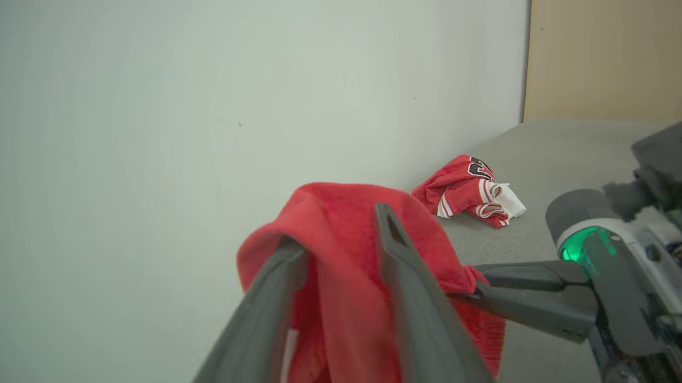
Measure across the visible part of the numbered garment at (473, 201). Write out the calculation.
Real size ≈ 15.7 cm
Edges: (439, 170), (499, 226)
Apparent size = √((499 - 439)² + (226 - 170)²) = 82 px
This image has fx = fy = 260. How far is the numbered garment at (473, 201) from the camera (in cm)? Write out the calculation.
Distance = focal length · real size / apparent size = 260 · 15.7 / 82 = 49.8 cm
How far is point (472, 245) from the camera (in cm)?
44.9
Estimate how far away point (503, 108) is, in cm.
122.7
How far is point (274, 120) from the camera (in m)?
0.560
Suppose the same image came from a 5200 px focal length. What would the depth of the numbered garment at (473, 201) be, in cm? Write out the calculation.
Distance = focal length · real size / apparent size = 5200 · 15.7 / 82 = 995.6 cm
